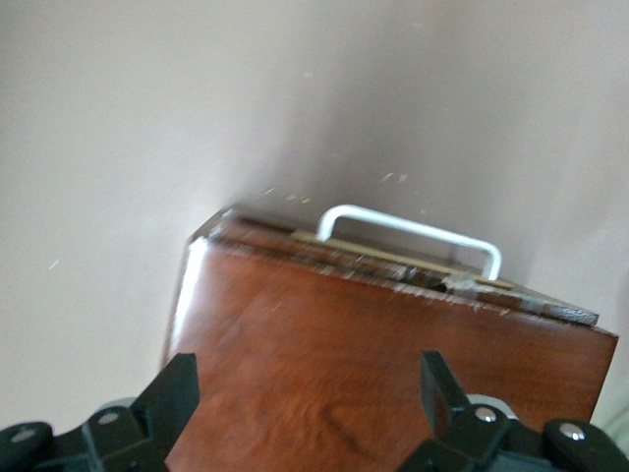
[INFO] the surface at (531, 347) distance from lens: 11.2 inches
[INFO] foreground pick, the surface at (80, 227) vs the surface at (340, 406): The surface at (340, 406)
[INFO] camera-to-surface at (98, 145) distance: 16.1 inches
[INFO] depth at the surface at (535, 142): 19.3 inches
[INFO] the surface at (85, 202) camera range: 16.4 inches
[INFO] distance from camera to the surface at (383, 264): 11.0 inches
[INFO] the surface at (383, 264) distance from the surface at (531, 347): 5.1 inches
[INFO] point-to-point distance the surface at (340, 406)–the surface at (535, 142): 16.6 inches
